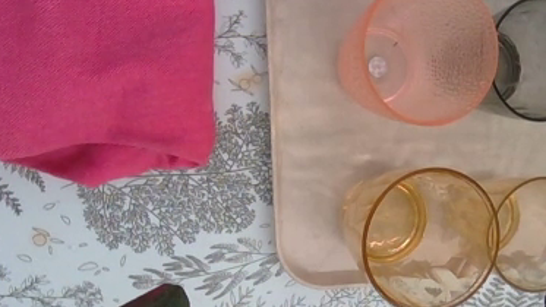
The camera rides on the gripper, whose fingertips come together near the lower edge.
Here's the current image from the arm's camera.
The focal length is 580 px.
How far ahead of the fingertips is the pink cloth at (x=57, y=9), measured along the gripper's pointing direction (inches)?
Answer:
around 7.2 in
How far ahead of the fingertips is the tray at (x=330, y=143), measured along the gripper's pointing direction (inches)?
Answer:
around 8.3 in
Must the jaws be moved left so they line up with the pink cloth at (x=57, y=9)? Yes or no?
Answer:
yes
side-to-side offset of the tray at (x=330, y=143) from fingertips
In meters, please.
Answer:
0.023 m to the left
